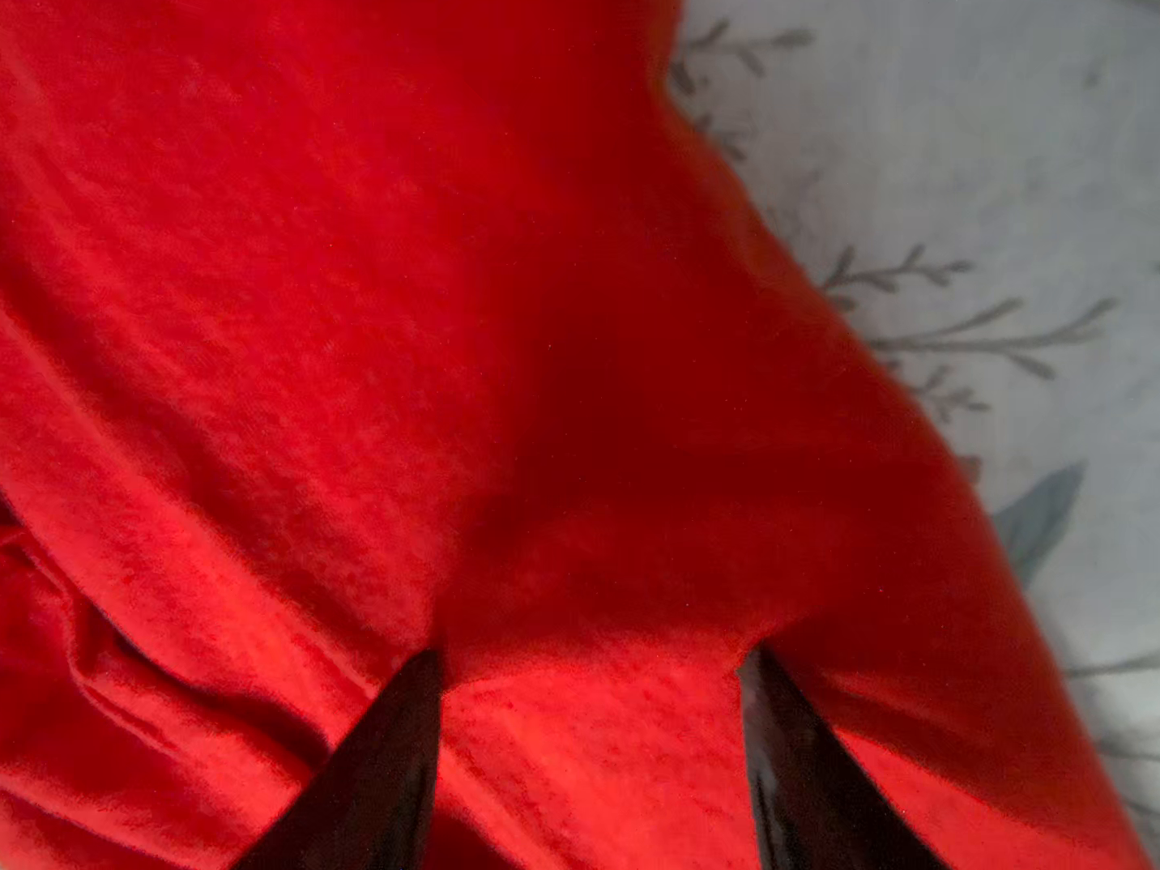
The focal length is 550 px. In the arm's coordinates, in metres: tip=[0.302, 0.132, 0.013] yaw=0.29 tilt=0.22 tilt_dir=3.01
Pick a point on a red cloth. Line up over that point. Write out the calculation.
Red cloth: pixel (377, 356)
Where the gripper would land: (587, 684)
Gap right in the image: about -0.031 m
Gap up in the image: about 0.054 m
Image right, in the arm's axes = (cos(yaw), sin(yaw)) = (cos(0.29), sin(0.29)) = (0.958, 0.286)
Image up, in the arm's axes = (-sin(yaw), cos(yaw)) = (-0.286, 0.958)
Move = gap right * image right + gap up * image up = -0.031 * (0.958, 0.286) + 0.054 * (-0.286, 0.958) = (-0.045, 0.043) m
Target = tip + move = (0.302, 0.132) + (-0.045, 0.043) = (0.257, 0.175) m
Distance to move = sqrt((-0.045)^2 + 0.043^2) = 0.062 m
Lined up before the move (within 0.02 m)? 0.062 >= 0.02, so no
